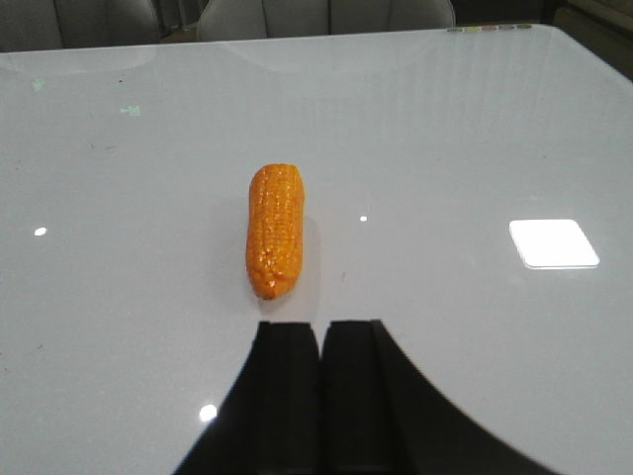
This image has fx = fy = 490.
Q1. The spot at pixel (33, 127) and the spot at pixel (352, 70): which of them is farther from the lens?
A1. the spot at pixel (352, 70)

Q2. The spot at pixel (66, 418) — depth?
A2. 27.1 centimeters

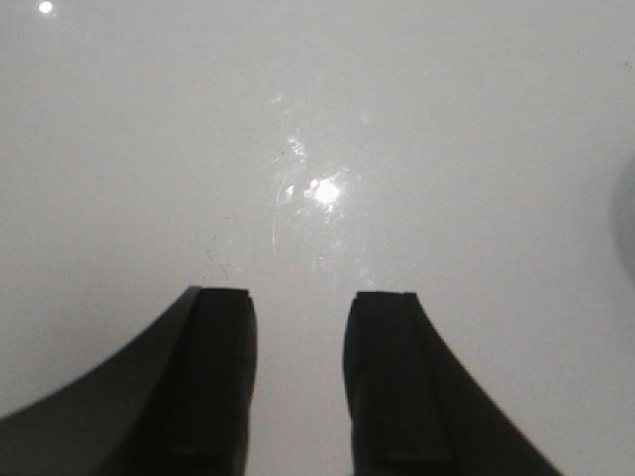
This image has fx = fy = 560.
Q3. The spot at pixel (93, 245) and the spot at pixel (1, 435): which of them is farther from the lens?
A3. the spot at pixel (93, 245)

Q4. The spot at pixel (106, 414) — depth?
A4. 7.3 centimeters

